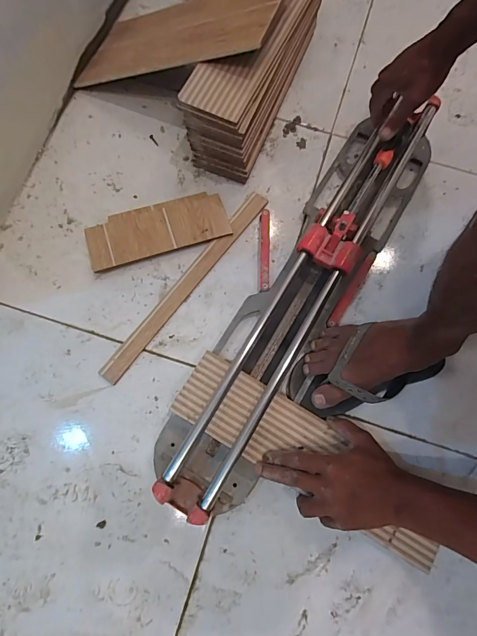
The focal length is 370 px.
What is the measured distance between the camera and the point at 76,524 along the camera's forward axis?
0.50 meters

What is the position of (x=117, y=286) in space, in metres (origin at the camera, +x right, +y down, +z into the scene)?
(-0.197, -0.051, 0.605)

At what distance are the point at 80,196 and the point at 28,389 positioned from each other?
333mm

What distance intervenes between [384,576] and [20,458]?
1.727 feet

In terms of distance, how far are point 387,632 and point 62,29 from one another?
1052 millimetres

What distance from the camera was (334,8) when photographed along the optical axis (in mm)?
796

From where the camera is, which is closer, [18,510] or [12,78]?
[18,510]

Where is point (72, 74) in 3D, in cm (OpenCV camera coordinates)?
(-30.8, -45.1, 69.9)

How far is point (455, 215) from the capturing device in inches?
25.74

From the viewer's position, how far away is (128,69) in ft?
2.12

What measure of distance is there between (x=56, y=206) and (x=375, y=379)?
592 millimetres

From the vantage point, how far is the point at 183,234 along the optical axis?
2.010 ft

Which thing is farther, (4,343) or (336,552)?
(4,343)

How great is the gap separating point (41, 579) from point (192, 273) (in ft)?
1.54

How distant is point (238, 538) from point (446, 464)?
31.8 cm

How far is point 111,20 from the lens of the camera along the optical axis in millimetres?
740

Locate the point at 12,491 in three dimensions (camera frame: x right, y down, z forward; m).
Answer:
(-0.312, 0.239, 0.511)

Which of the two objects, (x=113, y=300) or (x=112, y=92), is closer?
(x=113, y=300)

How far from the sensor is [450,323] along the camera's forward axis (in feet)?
1.33

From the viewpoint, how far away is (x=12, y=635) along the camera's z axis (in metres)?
0.46

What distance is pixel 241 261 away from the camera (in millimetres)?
618

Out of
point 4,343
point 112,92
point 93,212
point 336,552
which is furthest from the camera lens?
point 112,92

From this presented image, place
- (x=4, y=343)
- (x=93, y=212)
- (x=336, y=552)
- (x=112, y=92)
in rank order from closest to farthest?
(x=336, y=552), (x=4, y=343), (x=93, y=212), (x=112, y=92)
